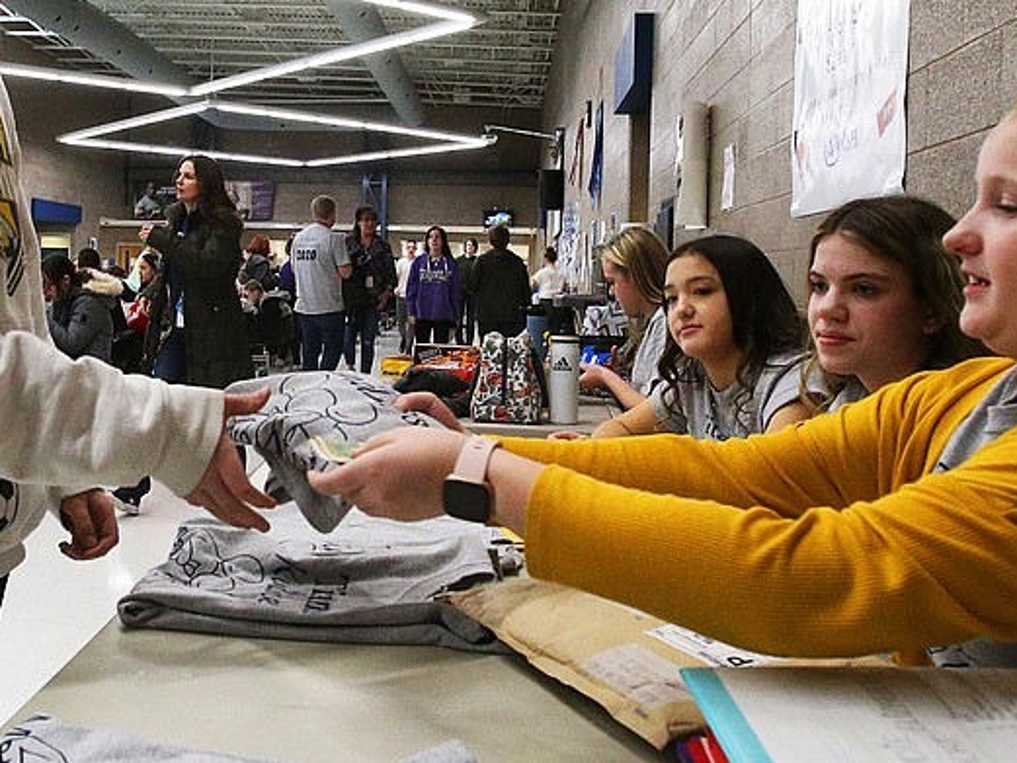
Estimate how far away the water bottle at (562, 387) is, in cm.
302.1
